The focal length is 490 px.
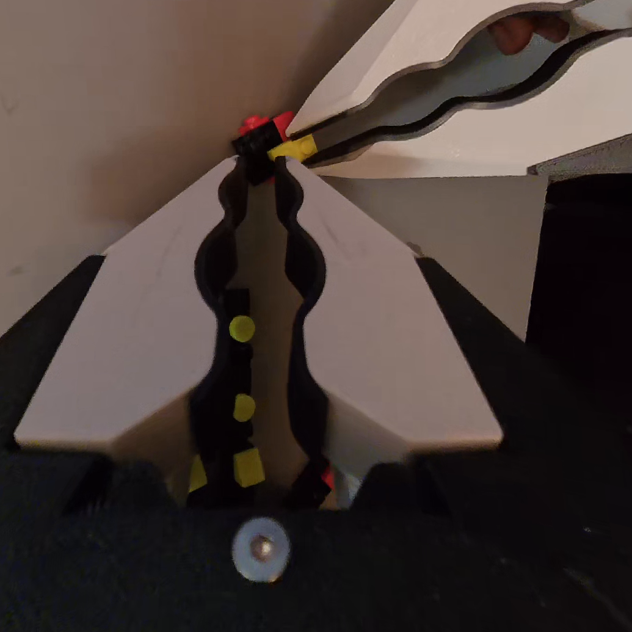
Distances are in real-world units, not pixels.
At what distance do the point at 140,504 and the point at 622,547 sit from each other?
5.4 cm

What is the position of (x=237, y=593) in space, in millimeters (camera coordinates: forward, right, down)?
(53, -8, 25)

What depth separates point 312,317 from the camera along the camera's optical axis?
84 millimetres

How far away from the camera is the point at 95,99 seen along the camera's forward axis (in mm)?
122

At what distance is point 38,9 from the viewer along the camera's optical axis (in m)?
0.109

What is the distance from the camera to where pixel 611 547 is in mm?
64

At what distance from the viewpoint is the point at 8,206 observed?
0.115 metres

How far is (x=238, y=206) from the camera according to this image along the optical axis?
0.119m

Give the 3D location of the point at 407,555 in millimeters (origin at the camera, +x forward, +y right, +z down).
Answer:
(57, 8, 23)

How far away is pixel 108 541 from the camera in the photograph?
2.15 inches

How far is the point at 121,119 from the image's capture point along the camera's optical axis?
12.7cm

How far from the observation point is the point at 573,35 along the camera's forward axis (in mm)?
171

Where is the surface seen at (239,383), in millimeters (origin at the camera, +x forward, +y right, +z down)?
(160, -26, 19)
